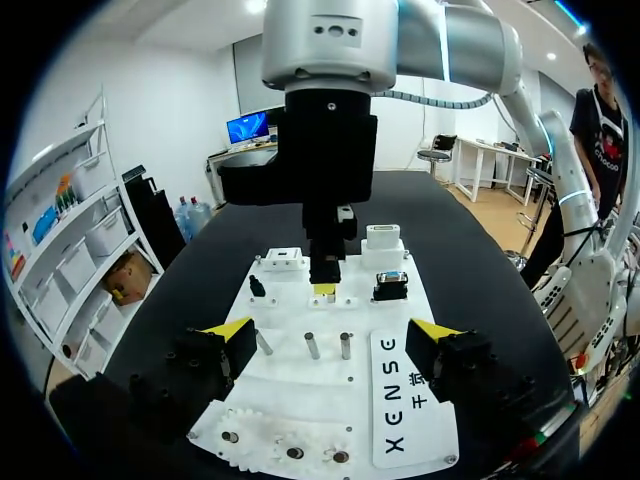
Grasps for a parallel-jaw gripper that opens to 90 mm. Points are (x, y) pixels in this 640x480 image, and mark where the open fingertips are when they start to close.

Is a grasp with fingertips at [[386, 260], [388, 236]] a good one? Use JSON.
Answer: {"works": true}

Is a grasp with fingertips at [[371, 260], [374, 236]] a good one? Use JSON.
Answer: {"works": true}

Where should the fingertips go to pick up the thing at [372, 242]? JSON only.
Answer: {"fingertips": [[356, 238], [407, 254]]}

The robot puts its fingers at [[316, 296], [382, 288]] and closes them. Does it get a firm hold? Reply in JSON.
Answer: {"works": false, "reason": "finger_hits_object"}

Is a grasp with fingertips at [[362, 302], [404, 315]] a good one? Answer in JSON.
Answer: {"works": false, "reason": "slips"}

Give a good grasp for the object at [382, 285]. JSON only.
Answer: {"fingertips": [[356, 298], [421, 288]]}

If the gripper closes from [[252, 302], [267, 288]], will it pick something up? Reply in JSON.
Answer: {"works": true}

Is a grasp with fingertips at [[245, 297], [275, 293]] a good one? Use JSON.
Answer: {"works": true}

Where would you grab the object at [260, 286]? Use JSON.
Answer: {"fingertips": [[245, 297], [275, 291]]}

